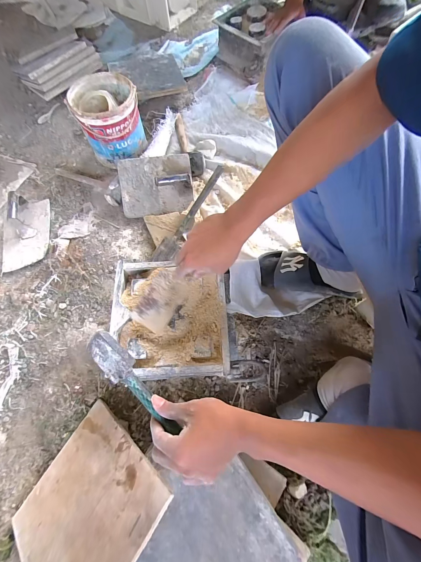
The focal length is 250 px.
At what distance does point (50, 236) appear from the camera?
0.720 meters

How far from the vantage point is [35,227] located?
2.417 ft

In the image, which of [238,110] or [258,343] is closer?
[258,343]

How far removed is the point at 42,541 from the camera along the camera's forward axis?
45.1 cm

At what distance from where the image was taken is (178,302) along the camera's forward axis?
0.504m

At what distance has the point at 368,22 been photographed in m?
0.883

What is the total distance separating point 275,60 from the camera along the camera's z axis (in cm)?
35.8

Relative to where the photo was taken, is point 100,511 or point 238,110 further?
point 238,110

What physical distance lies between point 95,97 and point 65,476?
90.1 centimetres

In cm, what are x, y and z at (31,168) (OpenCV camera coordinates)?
(-59.9, -38.0, 82.8)

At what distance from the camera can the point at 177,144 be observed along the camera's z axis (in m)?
0.825

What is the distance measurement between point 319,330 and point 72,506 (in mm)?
586

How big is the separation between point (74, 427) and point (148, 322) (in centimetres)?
30.6

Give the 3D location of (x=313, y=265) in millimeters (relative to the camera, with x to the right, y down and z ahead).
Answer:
(233, -38, 574)

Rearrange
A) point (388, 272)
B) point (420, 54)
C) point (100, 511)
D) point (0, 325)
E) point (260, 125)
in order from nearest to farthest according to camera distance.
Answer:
point (420, 54), point (388, 272), point (100, 511), point (0, 325), point (260, 125)

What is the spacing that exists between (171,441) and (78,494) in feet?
0.985

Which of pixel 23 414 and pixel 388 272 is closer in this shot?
pixel 388 272

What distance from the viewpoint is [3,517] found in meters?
0.510

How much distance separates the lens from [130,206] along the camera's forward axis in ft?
2.379

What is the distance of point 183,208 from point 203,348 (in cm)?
42.8

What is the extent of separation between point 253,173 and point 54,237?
625 millimetres

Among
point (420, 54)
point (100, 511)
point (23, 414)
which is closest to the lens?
point (420, 54)

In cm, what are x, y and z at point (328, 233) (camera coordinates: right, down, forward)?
(23.9, -9.8, 51.3)
